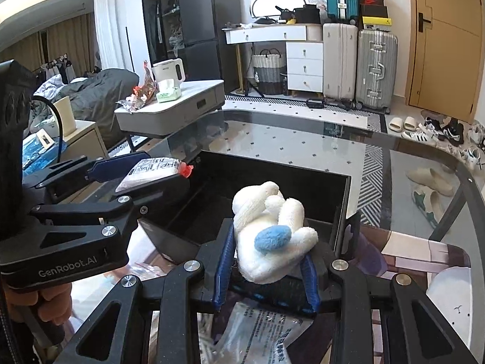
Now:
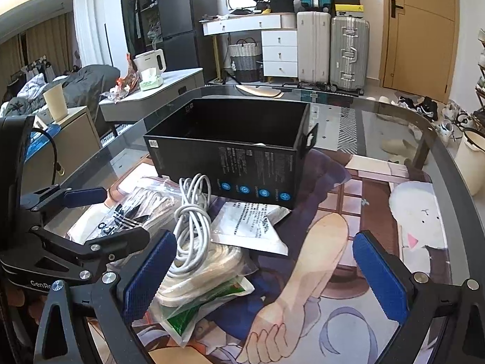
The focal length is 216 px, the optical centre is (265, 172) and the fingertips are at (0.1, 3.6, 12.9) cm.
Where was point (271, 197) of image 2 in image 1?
[290, 308]
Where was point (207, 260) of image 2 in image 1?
out of view
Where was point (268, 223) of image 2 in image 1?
[283, 350]
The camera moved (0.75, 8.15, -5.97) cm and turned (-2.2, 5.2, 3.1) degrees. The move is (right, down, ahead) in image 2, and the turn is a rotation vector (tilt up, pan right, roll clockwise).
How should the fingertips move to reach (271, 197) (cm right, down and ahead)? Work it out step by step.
Same point in image 1: (290, 308)
Lens distortion: too large to triangulate
Estimated depth ≈ 22.0 cm
Right of the camera = (x − centre x) × depth ÷ focal length = (271 − 265) × 22.0 ÷ 216 = 0.6 cm
Down from the camera = (y − centre y) × depth ÷ focal length = (197 − 172) × 22.0 ÷ 216 = 2.5 cm
From the fingertips = (right, down, depth) − fingertips = (0.6, 2.5, 22.0) − (0.1, 3.6, 12.9) = (0.5, -1.1, 9.1) cm
Is that point where the fingertips would close? no
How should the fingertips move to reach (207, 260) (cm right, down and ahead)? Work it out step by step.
Same point in image 1: out of view, so can't triangulate
Estimated depth ≈ 14.0 cm
Right of the camera ≈ -4.1 cm
Down from the camera ≈ 6.2 cm
From the fingertips = (right, down, depth) − fingertips = (-4.1, 6.2, 14.0) − (0.1, 3.6, 12.9) = (-4.2, 2.6, 1.1) cm
Is that point where the fingertips would close? no
